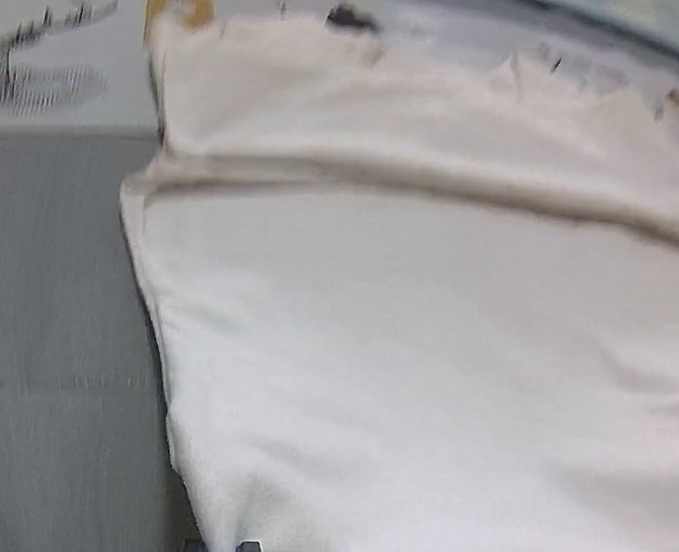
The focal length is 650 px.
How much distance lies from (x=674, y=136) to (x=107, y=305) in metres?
0.647

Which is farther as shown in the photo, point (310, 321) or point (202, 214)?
point (202, 214)

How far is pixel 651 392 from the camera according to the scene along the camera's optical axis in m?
0.355

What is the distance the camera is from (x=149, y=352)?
298 millimetres

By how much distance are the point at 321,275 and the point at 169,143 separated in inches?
5.01

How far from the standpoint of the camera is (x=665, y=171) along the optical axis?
0.516 metres

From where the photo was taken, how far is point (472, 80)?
583 mm

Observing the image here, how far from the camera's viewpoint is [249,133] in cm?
41.0

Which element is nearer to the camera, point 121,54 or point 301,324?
point 301,324

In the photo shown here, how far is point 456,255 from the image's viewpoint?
396 millimetres

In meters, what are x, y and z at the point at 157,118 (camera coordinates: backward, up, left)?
(-0.431, 0.113, 0.122)

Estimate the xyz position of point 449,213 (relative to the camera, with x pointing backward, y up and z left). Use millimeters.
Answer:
(-422, 43, -73)

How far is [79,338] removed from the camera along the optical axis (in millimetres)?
293

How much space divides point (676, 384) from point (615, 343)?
4.8 cm

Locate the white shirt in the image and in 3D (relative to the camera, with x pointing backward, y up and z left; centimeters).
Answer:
(433, 376), at (-32.4, -5.0, -4.8)

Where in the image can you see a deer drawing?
[9,48]

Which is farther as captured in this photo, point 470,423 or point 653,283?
point 653,283

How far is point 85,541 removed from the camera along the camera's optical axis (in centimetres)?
22.6

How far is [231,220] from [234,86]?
123 mm
